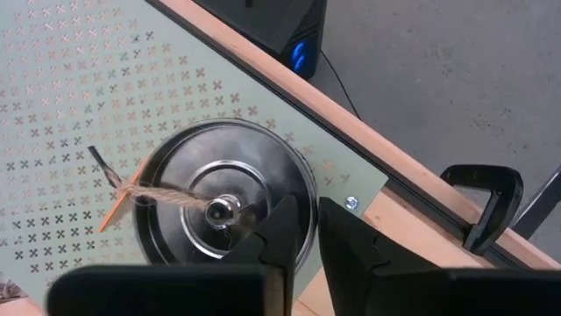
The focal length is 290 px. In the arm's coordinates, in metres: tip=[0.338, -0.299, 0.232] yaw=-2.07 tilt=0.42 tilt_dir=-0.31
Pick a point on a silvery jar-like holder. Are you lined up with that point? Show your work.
Silvery jar-like holder: at (219, 206)
Spot straight below the gripper: (308, 193)
Gap right in the picture: about -0.033 m
Gap up in the picture: about 0.002 m
Picture right, in the arm's axes = (cos(yaw), sin(yaw)) = (cos(-2.07), sin(-2.07)) = (-0.479, -0.878)
Picture up, in the arm's axes = (-sin(yaw), cos(yaw)) = (0.878, -0.479)
Move = gap right * picture right + gap up * picture up = -0.033 * (-0.479, -0.878) + 0.002 * (0.878, -0.479) = (0.018, 0.028) m
New position = tip + move = (0.338, -0.299) + (0.018, 0.028) = (0.356, -0.271) m
Length of the move = sqrt(0.018^2 + 0.028^2) = 0.033 m
Lined up (within 0.02 m)? 0.033 >= 0.02, so no
